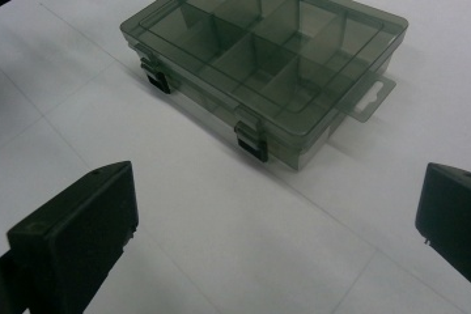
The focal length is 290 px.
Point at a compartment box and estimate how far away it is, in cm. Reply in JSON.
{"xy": [298, 58], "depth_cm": 21.2}
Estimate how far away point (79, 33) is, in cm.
33.7
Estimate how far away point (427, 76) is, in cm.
23.8
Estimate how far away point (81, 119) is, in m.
0.269
